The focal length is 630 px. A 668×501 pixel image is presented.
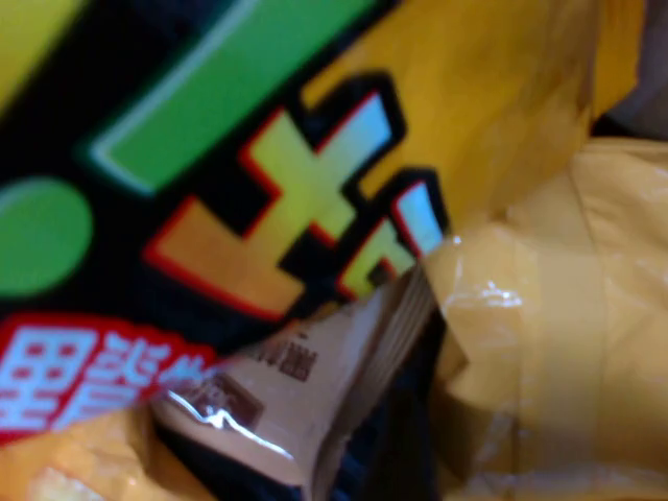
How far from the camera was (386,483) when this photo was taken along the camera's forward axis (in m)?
0.09

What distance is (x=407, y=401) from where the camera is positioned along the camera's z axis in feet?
0.35
